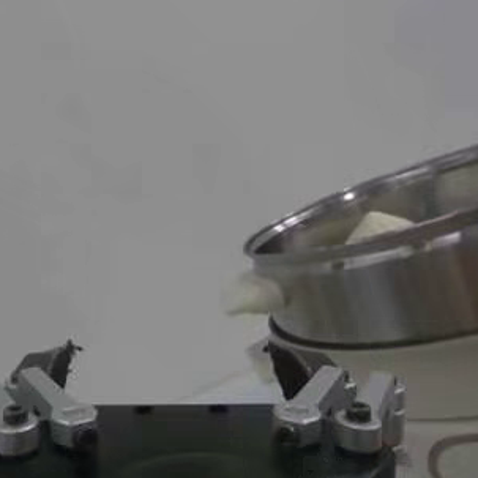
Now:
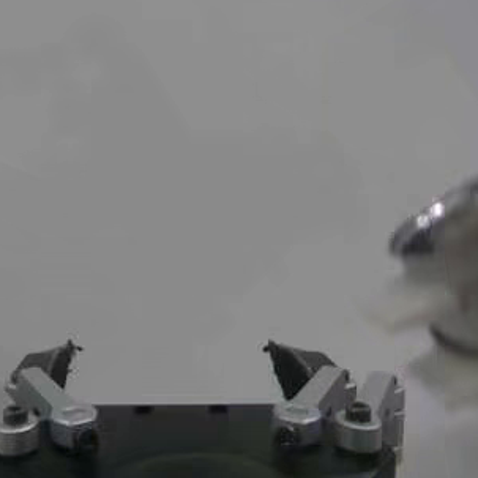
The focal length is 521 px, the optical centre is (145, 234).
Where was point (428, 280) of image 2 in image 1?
[264, 276]
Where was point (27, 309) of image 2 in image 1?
out of view
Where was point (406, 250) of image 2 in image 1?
[258, 250]
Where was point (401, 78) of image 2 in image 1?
[293, 97]
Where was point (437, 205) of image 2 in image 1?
[293, 217]
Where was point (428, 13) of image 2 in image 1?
[323, 43]
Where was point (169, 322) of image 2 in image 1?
[57, 295]
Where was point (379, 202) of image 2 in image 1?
[260, 206]
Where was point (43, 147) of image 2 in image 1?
out of view
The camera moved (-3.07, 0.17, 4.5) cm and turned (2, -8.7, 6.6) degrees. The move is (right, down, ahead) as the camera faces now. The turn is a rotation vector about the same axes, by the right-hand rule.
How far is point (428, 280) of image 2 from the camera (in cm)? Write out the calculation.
In image 1: (264, 276)
Lens distortion: small
Without the rotation = (264, 276) rotated by (-2, 8.7, -6.6) degrees = (357, 277)
Disparity in x = 357 − 428 = -71 px
Pixels from centre = 357 − 145 = 212 px
Depth = (focal length × move right − pixels from centre × move ahead) ÷ disparity = (521 × (-3.07) − 212 × 4.5) ÷ (-71) = (-1599.47 − 954) ÷ (-71) = -2553.47 ÷ (-71) = 36.0 cm
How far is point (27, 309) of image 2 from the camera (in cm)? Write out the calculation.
In image 1: out of view, so can't triangulate
Depth by eye ≈ 65.6 cm
